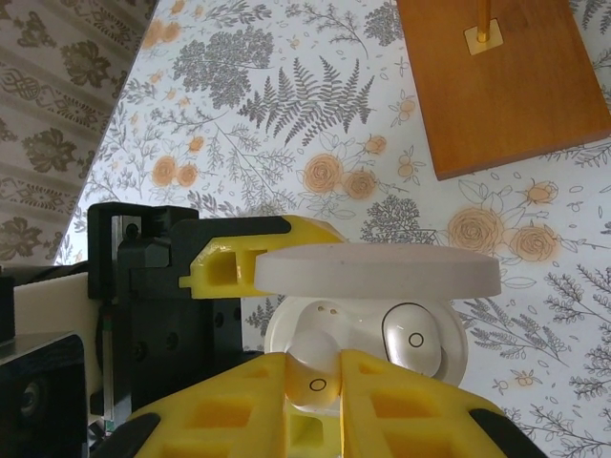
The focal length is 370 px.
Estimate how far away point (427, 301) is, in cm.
10.6
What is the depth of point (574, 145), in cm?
27.1
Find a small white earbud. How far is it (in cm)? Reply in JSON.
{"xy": [412, 343], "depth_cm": 10.2}
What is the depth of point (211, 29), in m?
0.473
